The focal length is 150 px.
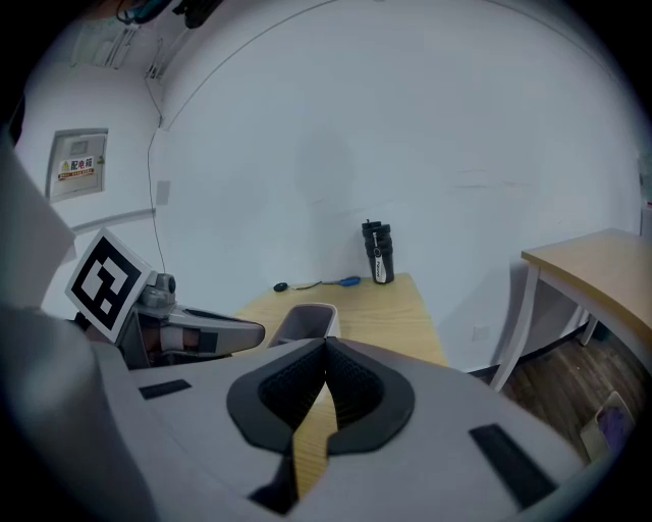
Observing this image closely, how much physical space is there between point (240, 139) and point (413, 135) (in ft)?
2.213

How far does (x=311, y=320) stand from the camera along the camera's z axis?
0.847ft

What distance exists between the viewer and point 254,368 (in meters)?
0.059

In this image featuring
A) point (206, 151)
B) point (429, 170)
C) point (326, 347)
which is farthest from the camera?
point (206, 151)

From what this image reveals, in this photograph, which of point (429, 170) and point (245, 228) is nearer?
point (429, 170)

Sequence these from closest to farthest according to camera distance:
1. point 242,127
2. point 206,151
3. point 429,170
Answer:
1. point 429,170
2. point 242,127
3. point 206,151

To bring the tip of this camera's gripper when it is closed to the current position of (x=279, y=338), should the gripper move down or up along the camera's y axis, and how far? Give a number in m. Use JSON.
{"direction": "down", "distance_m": 0.067}

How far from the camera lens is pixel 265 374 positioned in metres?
0.054

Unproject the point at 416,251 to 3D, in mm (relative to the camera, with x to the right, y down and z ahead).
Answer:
(291, -32, 466)

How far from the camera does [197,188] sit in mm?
670

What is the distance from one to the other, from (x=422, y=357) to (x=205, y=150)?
1.148 m

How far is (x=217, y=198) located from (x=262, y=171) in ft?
1.018

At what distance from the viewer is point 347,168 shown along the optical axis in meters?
0.452

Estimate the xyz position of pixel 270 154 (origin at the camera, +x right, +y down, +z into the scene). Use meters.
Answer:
(-0.220, -0.410, 0.505)

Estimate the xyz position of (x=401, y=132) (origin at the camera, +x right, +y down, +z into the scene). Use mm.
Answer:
(229, -398, 367)

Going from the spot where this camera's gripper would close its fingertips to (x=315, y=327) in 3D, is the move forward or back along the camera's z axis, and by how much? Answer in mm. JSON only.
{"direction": "forward", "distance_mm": 151}

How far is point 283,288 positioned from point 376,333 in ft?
1.447

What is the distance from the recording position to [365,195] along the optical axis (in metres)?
0.463

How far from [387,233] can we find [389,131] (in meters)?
0.330

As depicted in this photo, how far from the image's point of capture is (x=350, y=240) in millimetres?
521

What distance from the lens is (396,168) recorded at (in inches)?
16.13

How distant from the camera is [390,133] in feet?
1.240

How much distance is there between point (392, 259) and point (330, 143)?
43.0 centimetres

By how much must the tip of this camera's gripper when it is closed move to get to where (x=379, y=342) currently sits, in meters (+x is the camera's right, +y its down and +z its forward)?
(0.099, 0.091, 0.141)

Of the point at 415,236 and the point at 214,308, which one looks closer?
the point at 415,236

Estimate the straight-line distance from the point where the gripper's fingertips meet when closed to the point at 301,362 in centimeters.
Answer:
3.6

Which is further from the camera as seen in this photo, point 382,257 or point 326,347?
point 382,257
